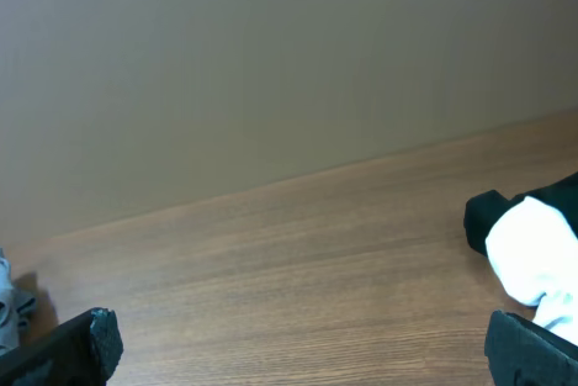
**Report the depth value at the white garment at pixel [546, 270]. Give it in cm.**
28.8

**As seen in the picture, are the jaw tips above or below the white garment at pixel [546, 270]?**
below

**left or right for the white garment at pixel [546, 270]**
right

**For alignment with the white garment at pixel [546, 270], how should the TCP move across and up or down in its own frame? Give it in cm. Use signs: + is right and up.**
[17.6, -10.7]

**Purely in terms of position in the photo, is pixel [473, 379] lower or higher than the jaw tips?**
lower

